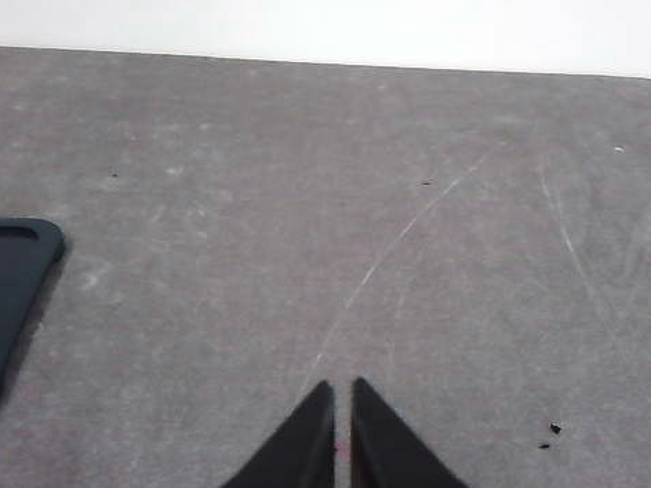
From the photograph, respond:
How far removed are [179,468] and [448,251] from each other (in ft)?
0.710

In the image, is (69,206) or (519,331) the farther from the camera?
(69,206)

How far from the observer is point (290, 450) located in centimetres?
9.2

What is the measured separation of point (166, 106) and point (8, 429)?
1.192ft

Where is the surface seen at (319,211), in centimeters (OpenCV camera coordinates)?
(-0.4, -2.2, 42.1)

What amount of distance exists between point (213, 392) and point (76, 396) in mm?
57

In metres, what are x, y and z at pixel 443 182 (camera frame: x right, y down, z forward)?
(0.090, -0.047, 0.473)

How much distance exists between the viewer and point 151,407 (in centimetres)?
26.7

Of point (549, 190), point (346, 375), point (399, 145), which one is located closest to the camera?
point (346, 375)

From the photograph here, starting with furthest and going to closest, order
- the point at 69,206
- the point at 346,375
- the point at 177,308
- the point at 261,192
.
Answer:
the point at 261,192 → the point at 69,206 → the point at 177,308 → the point at 346,375

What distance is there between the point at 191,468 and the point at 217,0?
53.6 centimetres

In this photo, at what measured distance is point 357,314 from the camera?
13.00 inches

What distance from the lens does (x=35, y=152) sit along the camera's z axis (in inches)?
18.12

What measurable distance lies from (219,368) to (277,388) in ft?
0.096

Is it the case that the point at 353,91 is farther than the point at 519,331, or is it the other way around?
the point at 353,91

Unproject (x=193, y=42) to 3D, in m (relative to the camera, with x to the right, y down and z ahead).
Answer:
(-0.141, -0.217, 0.674)

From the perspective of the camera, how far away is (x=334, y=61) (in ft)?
2.273

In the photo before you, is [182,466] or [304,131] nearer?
[182,466]

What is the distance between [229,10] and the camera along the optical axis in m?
0.659

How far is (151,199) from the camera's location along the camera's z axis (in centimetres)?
41.7

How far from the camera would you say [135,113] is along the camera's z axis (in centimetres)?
53.7

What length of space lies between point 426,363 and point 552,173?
26.7 centimetres

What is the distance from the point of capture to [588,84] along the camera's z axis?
724mm
